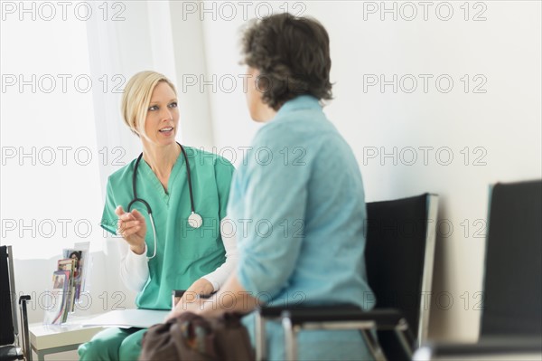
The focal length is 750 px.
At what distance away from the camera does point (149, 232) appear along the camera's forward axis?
2.35 m

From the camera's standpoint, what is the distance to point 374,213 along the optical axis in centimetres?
184

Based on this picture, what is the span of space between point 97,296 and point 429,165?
1.98 m

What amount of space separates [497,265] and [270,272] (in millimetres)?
427

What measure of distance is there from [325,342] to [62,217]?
2035 mm

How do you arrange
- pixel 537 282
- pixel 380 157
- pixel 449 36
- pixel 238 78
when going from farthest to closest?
pixel 238 78 → pixel 380 157 → pixel 449 36 → pixel 537 282

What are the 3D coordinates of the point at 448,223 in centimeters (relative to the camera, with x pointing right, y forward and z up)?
(40, 166, -9)

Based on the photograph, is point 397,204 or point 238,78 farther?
point 238,78

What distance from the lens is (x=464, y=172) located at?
1.59 meters

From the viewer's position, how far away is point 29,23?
3174 millimetres

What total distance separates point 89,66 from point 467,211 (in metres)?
2.12

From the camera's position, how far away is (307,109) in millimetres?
1579

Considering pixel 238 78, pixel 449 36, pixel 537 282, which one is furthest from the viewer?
pixel 238 78

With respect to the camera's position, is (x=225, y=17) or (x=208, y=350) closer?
(x=208, y=350)

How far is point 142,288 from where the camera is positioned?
7.70ft

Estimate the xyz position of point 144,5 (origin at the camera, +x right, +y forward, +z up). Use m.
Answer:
(-0.57, 3.33, 0.78)

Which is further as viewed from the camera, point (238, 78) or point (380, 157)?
point (238, 78)

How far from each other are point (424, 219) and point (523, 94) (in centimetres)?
37

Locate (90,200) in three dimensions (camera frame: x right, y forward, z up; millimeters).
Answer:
(-785, 3252, -87)

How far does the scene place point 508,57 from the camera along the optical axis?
1420 mm

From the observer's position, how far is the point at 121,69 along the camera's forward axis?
3281mm

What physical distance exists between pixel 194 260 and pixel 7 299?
2.62 feet

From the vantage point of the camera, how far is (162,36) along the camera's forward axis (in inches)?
128
